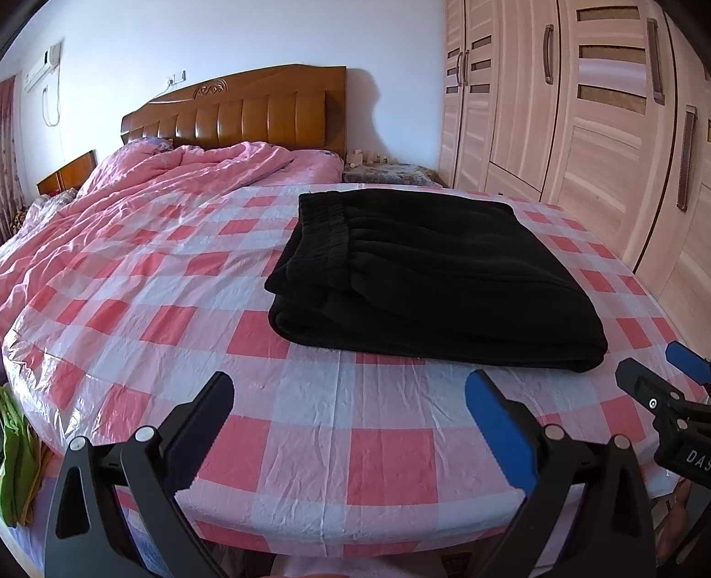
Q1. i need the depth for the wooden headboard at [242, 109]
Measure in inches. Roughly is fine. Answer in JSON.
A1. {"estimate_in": 53}

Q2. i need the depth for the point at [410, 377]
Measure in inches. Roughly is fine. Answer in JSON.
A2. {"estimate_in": 8}

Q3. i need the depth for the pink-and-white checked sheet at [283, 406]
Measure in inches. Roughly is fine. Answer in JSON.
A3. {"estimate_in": 7}

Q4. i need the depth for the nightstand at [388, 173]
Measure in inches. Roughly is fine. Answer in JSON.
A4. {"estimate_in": 57}

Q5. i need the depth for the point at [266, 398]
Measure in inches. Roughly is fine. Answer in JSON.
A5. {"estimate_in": 7}

